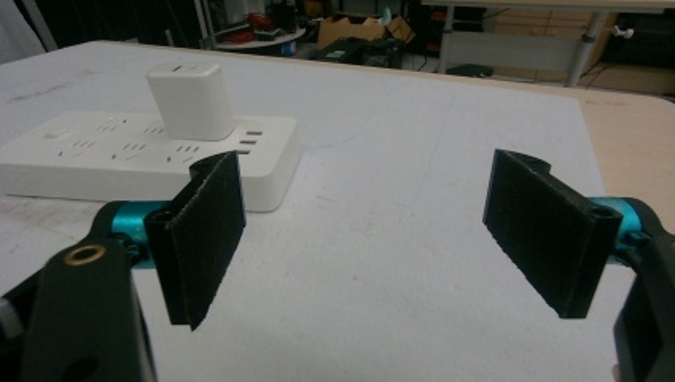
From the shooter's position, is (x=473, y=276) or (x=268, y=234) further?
(x=268, y=234)

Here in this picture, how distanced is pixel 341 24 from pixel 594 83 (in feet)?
5.338

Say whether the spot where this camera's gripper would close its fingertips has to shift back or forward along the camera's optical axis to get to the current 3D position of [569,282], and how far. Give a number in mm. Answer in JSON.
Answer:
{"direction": "back", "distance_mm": 36}

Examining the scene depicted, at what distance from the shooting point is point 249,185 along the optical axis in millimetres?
219

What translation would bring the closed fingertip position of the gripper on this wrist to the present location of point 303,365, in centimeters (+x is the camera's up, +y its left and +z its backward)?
(-7.0, 2.4, -3.8)

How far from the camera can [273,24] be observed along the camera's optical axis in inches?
113.83

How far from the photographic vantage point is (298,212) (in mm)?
232

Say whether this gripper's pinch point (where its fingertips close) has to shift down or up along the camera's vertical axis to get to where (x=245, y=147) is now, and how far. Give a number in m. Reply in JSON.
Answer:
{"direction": "up", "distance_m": 0.037}

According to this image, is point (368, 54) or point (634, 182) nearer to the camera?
point (634, 182)

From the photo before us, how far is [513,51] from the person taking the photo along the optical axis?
5.315 ft

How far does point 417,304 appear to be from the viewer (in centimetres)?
17.3

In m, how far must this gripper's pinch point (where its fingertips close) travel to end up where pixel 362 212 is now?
0.118

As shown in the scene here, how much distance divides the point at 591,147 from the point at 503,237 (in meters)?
0.255

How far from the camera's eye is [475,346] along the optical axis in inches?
6.10

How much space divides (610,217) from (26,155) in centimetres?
32.9

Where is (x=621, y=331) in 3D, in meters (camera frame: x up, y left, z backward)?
(-0.029, -0.058, -0.070)

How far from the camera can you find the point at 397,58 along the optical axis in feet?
5.996

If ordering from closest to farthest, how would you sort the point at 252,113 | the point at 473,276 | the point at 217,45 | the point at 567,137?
1. the point at 473,276
2. the point at 567,137
3. the point at 252,113
4. the point at 217,45

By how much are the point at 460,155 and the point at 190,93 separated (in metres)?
0.211

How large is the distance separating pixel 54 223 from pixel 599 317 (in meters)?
0.324

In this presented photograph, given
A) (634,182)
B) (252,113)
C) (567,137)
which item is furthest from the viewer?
(252,113)

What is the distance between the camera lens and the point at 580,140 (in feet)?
0.982

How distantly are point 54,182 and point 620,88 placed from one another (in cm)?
263.2

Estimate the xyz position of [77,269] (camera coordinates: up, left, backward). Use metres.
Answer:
(-0.014, 0.047, -0.062)

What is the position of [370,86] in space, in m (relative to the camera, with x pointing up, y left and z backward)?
(0.124, -0.039, -0.412)

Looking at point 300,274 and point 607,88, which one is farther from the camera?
point 607,88

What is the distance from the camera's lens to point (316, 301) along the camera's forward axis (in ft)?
0.579
